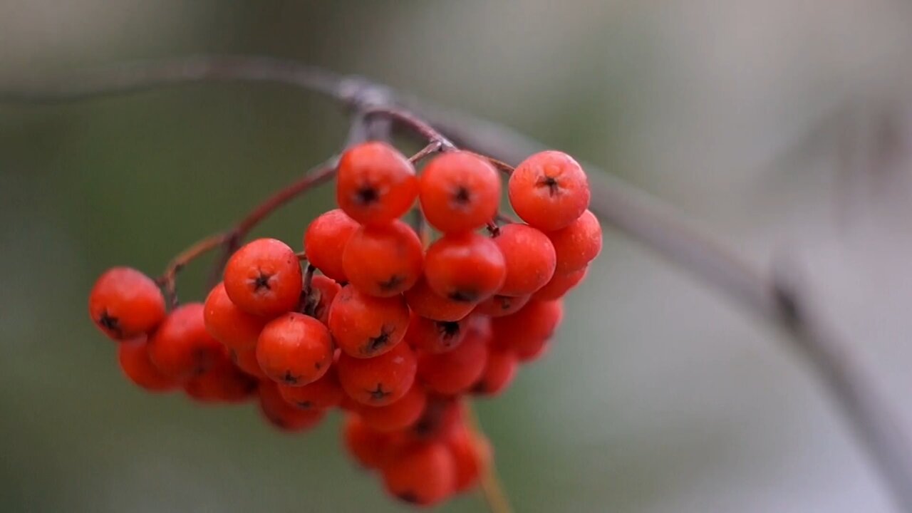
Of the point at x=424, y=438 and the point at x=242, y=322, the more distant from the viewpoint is the point at x=424, y=438.
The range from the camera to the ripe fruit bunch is 12 cm.
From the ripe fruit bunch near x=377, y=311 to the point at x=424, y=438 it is 5 cm.
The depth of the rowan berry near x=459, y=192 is 12 cm.
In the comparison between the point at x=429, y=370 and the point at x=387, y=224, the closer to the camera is the point at x=387, y=224.
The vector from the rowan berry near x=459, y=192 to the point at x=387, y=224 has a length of 1 cm.
